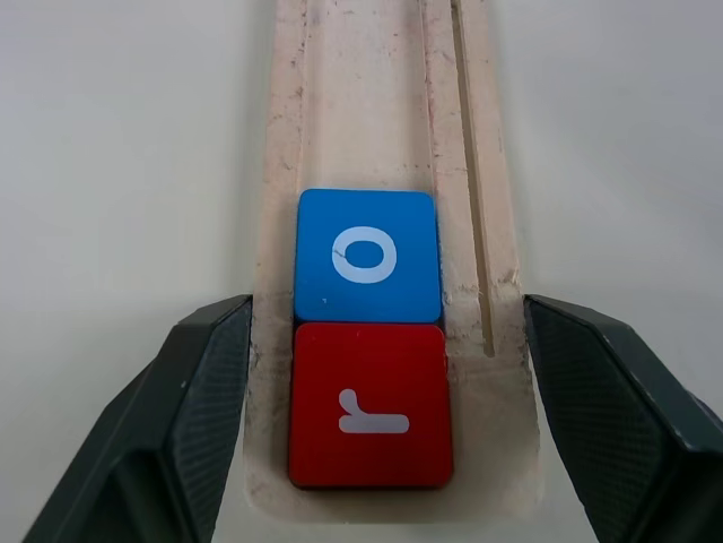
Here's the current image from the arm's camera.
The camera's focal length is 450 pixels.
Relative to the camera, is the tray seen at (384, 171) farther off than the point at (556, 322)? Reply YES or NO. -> YES
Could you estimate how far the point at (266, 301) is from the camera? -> approx. 9.9cm
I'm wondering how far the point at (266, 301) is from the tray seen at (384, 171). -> approx. 4.5cm
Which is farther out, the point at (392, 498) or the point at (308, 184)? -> the point at (308, 184)
